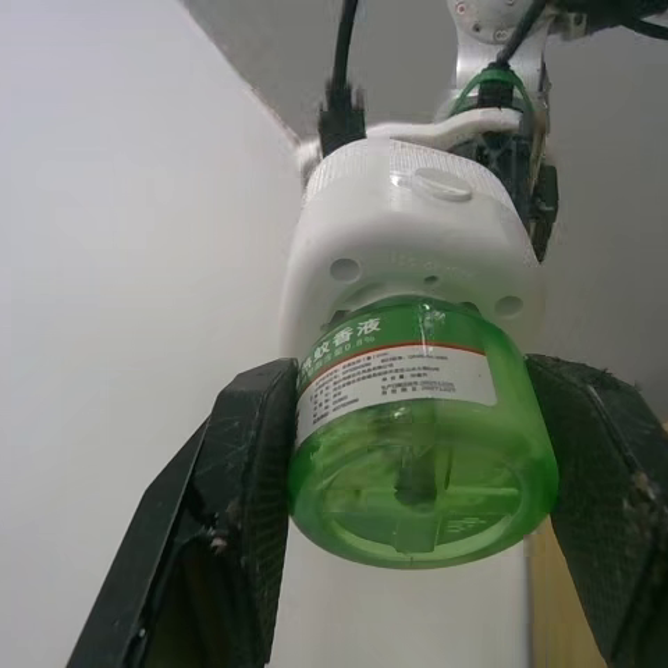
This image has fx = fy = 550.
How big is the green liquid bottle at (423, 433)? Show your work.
True size ≈ 4.4 cm
Endpoints: (423, 297), (423, 567)
Apparent size = 567 - 297 = 270 px
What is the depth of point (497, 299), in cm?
9.9
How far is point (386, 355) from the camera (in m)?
0.077
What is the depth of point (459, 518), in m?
0.083
